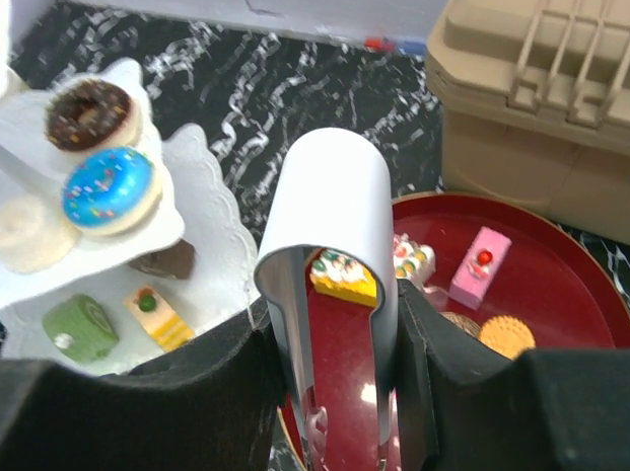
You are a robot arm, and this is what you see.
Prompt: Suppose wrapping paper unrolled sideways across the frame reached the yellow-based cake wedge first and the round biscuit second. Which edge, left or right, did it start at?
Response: left

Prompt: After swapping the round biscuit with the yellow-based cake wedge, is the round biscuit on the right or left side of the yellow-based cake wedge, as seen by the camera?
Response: left

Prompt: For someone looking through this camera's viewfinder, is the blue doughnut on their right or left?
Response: left

